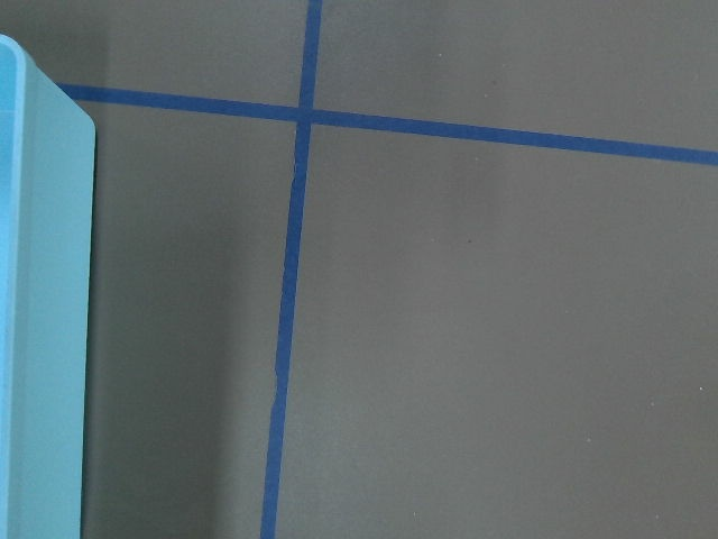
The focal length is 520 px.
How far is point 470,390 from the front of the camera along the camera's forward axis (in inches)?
15.30

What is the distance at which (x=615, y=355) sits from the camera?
0.396 metres

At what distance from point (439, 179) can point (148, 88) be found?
0.219 meters

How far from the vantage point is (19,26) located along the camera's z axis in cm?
36.2

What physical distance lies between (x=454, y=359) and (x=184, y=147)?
0.824ft

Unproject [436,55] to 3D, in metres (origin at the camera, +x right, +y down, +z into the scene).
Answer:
(0.058, -0.157, 0.383)

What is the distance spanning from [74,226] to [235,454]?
0.192 meters

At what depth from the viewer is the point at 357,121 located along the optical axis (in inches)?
14.94

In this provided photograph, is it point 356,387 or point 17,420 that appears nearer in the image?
point 17,420

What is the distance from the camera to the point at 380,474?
0.385m

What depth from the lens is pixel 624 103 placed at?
394 mm

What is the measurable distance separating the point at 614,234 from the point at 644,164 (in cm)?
5.8

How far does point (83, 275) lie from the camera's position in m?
0.352

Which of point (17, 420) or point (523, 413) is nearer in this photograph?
point (17, 420)

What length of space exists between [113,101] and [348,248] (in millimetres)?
196

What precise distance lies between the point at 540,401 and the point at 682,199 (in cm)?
19.1

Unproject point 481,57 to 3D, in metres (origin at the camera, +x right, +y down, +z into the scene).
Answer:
(0.091, -0.156, 0.385)

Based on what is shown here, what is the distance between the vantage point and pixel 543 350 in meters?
0.392

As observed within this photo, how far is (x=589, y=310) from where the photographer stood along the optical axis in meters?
0.394

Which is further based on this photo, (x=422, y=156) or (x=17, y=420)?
(x=422, y=156)

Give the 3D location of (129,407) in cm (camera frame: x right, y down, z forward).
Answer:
(-16.5, 10.0, 37.1)
